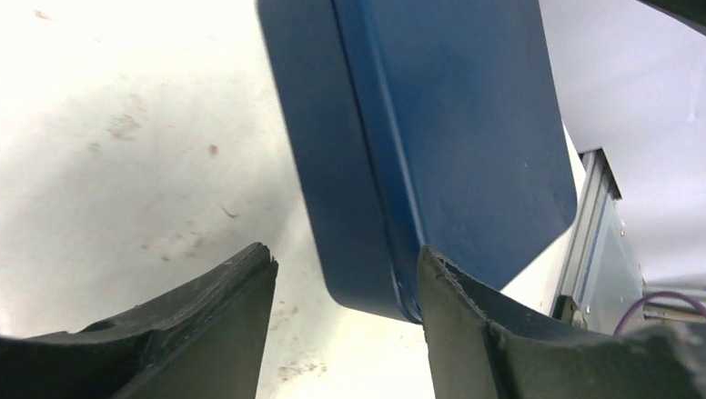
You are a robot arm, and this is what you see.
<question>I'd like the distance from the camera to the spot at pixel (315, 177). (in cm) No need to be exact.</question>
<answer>19 centimetres from the camera.</answer>
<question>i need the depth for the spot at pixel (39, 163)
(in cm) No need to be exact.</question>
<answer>It's 13 centimetres away.</answer>
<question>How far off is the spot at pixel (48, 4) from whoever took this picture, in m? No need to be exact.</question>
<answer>Looks like 0.14 metres.</answer>
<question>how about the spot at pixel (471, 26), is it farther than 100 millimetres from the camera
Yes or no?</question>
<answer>yes</answer>
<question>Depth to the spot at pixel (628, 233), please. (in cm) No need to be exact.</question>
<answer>It's about 58 centimetres away.</answer>
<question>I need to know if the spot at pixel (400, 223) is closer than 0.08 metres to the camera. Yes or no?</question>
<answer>no</answer>
